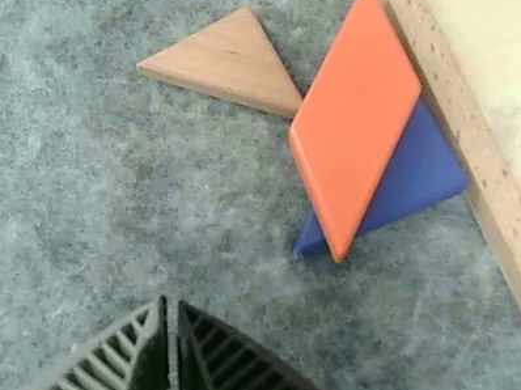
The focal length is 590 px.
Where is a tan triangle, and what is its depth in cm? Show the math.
Pixel: (228, 62)
Endpoints: (215, 96), (240, 8)
Apparent size = √((240 − 215)² + (96 − 8)²) = 91 px
True size ≈ 2.3 cm
Distance from the camera = focal length × true size ÷ apparent size = 590 × 2.3 ÷ 91 = 14.9 cm
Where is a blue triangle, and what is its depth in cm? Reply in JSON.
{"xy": [423, 176], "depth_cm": 13.5}
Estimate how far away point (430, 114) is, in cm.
13.6
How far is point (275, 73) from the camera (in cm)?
14.3
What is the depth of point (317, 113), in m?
0.125
